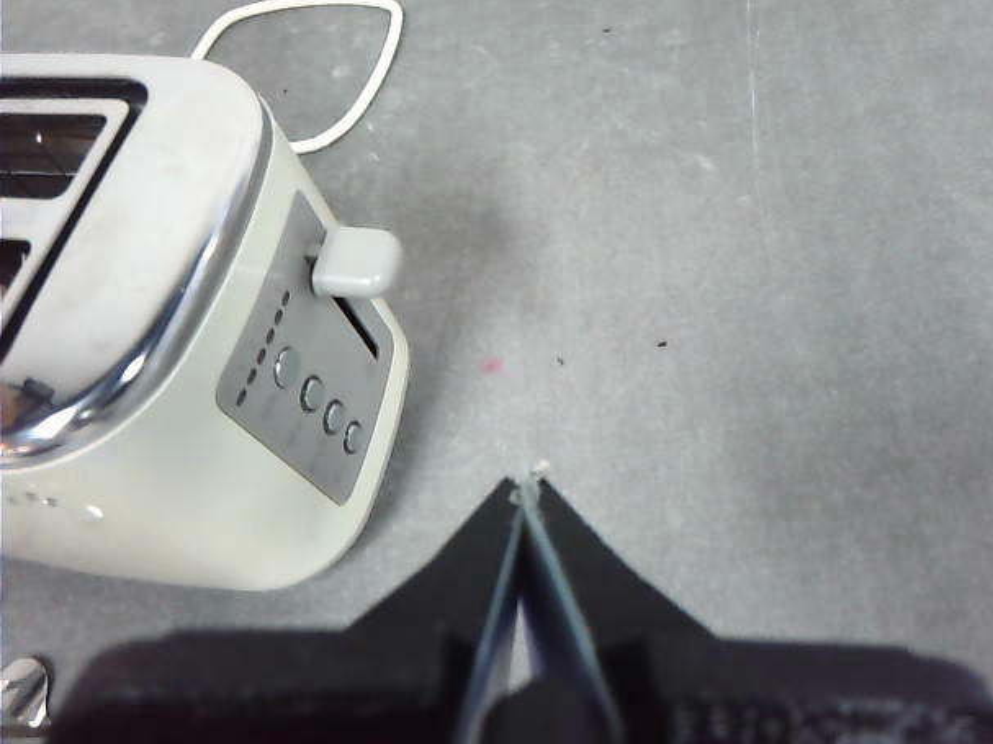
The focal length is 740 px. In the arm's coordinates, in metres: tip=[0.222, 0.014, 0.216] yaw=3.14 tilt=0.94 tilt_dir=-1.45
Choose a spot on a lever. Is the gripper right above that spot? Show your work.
Lever: at (357, 262)
Going straight down, the gripper lands at: (609, 674)
Offset right in the image ≈ -0.074 m
Offset up in the image ≈ 0.114 m
Image right, in the arm's axes = (cos(yaw), sin(yaw)) = (cos(3.14), sin(3.14)) = (-1.000, 0.002)
Image up, in the arm's axes = (-sin(yaw), cos(yaw)) = (-0.002, -1.000)
Move = offset right × image right + offset up × image up = -0.074 × (-1.000, 0.002) + 0.114 × (-0.002, -1.000) = (0.074, -0.114) m
Target = tip + move = (0.222, 0.014) + (0.074, -0.114) = (0.296, -0.100) m
Distance to move = √(0.074² + (-0.114)²) = 0.136 m
Lined up (within 0.02 m)? 0.136 ≥ 0.02, so no
